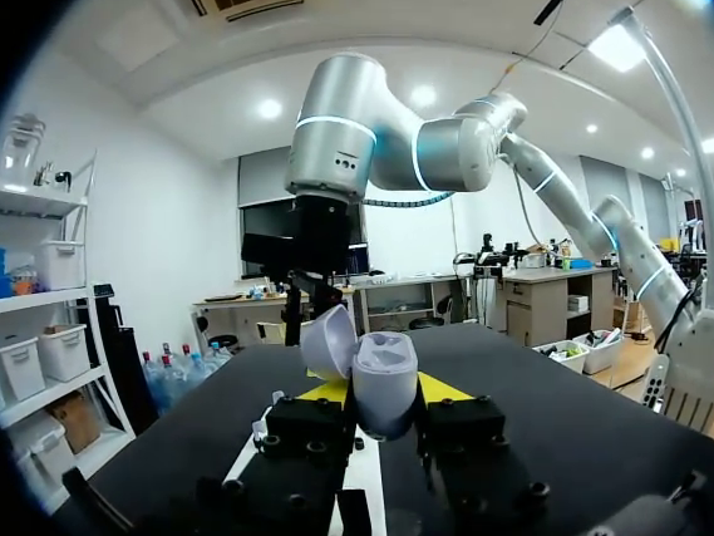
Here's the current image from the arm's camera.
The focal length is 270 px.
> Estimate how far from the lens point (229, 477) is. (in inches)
7.2 inches or so.
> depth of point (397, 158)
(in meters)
Maybe 0.303 meters.
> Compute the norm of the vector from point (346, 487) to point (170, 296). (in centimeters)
My estimate is 247.3 centimeters.
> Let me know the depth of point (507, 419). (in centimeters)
It's 24.0 centimeters away.
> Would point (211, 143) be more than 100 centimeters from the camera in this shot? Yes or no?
Yes.
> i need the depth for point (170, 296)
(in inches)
That's 77.5 inches.
